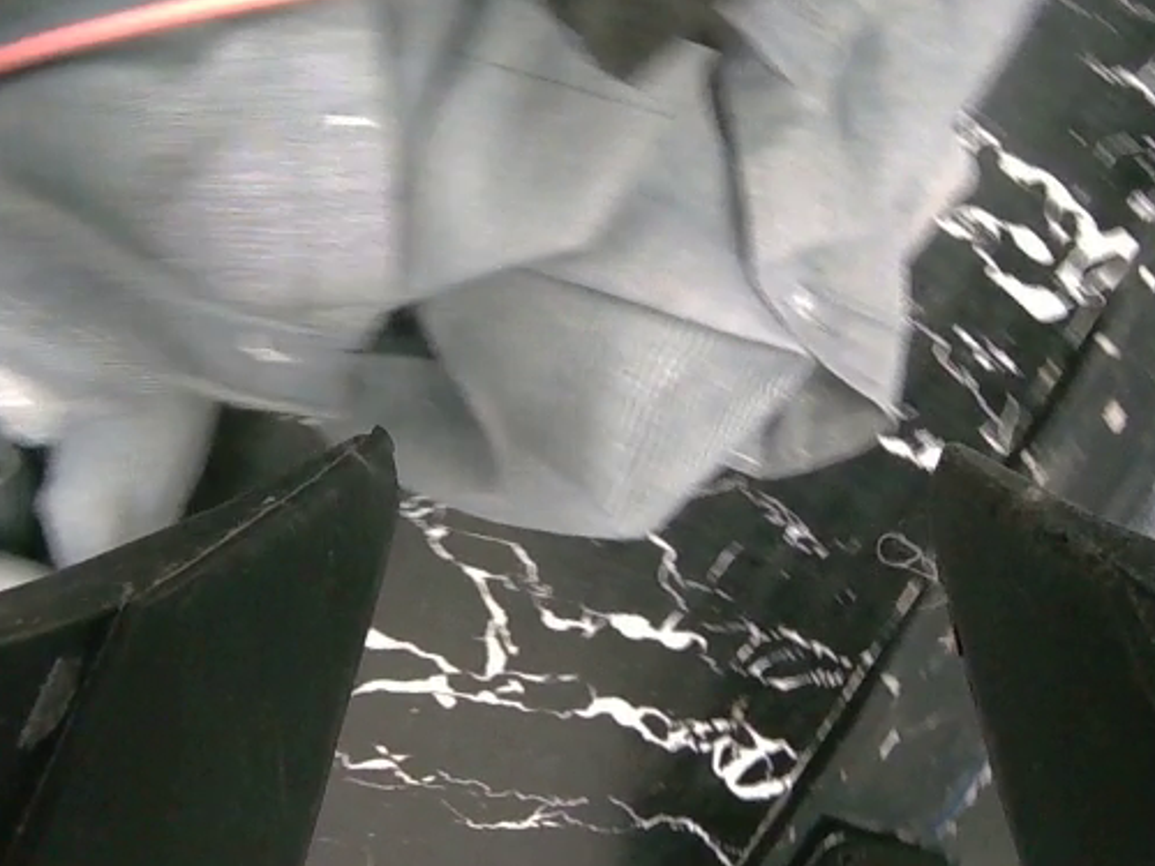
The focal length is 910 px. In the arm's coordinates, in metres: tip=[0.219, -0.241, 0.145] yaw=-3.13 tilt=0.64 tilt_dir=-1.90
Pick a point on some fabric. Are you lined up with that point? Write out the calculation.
Fabric: at (643, 273)
Going straight down, the gripper lands at: (579, 325)
Error right in the image ~ 0.016 m
Error up in the image ~ 0.015 m
Image right, in the arm's axes = (cos(yaw), sin(yaw)) = (cos(-3.13), sin(-3.13)) = (-1.000, -0.012)
Image up, in the arm's axes = (-sin(yaw), cos(yaw)) = (0.012, -1.000)
Move = error right * image right + error up * image up = 0.016 * (-1.000, -0.012) + 0.015 * (0.012, -1.000) = (-0.016, -0.015) m
Goal = tip + move = (0.219, -0.241) + (-0.016, -0.015) = (0.203, -0.256) m
Distance to move = sqrt((-0.016)**2 + (-0.015)**2) = 0.022 m
Lined up (within 0.02 m)? 0.022 >= 0.02, so no
